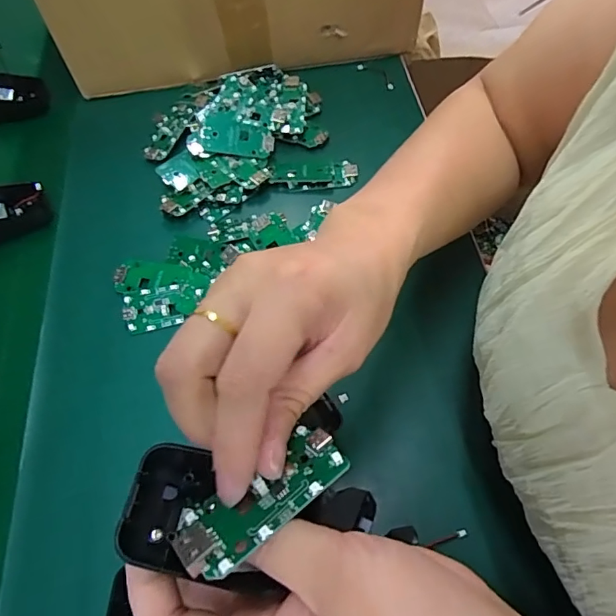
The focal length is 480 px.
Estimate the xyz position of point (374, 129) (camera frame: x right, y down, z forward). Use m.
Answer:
(0.064, -0.172, 0.466)

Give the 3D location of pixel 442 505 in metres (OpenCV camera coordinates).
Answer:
(0.082, 0.121, 0.297)

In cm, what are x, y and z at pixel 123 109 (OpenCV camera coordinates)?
(-19.4, -20.9, 50.9)

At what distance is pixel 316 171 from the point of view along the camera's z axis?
0.431m

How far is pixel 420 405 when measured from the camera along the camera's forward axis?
339 mm

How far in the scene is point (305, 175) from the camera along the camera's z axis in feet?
1.395

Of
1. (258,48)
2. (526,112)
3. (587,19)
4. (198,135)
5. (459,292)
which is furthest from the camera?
(258,48)

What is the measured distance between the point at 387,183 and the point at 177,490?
0.585ft

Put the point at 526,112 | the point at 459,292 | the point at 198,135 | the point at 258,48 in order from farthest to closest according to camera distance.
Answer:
1. the point at 258,48
2. the point at 198,135
3. the point at 459,292
4. the point at 526,112

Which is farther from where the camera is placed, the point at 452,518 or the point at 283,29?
the point at 283,29

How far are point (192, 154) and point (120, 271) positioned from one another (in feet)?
0.420

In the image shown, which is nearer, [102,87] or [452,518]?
[452,518]

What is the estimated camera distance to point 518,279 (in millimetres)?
218

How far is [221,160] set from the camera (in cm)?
42.8

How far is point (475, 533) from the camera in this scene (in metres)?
0.280

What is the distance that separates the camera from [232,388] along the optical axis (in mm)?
154

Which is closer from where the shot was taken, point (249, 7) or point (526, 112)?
point (526, 112)

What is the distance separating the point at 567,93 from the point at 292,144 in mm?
252

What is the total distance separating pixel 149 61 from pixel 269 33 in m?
0.124

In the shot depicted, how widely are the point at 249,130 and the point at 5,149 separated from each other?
0.265 metres

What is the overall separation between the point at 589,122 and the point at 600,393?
11.5 centimetres

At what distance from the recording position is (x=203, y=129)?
1.414 feet

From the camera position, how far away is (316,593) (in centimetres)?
14.9
